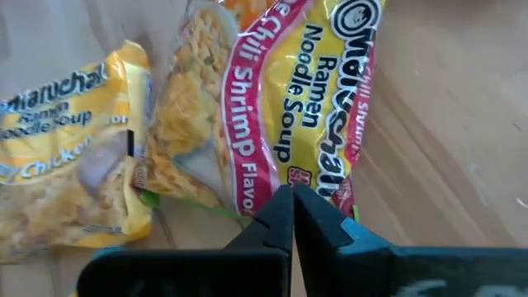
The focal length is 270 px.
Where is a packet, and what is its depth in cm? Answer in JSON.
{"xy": [257, 120], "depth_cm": 11.4}
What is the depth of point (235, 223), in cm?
14.3
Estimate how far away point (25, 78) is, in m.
0.224
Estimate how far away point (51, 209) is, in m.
0.137
